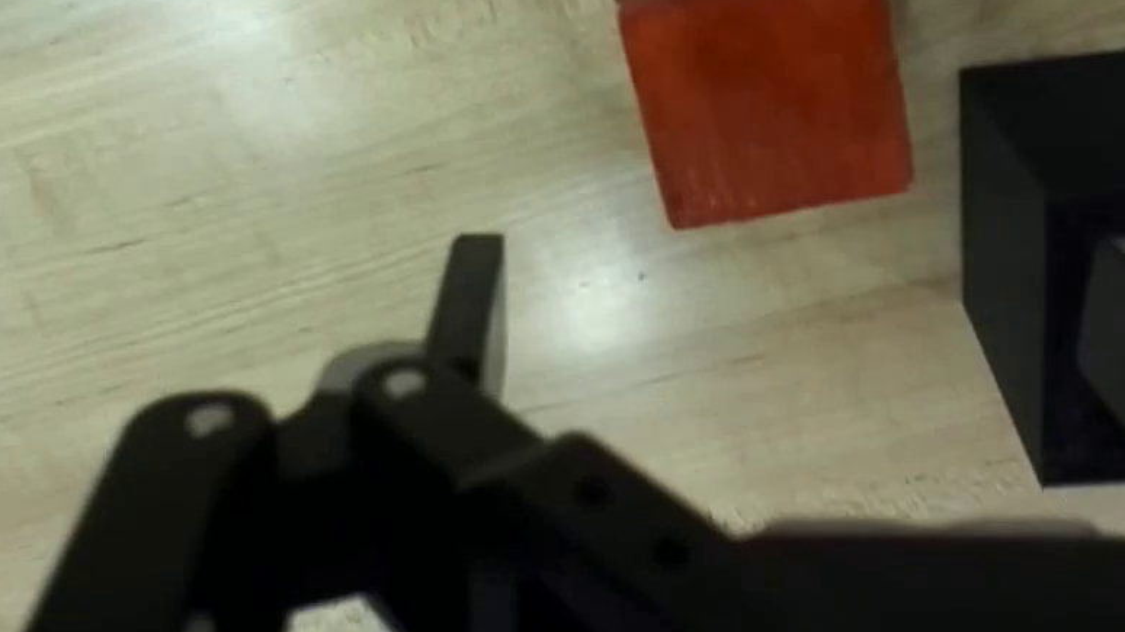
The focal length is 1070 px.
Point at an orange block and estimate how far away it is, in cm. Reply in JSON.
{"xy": [753, 15], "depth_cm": 19.2}
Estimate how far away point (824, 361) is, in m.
0.282
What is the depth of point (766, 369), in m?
0.286
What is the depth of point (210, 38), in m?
0.260
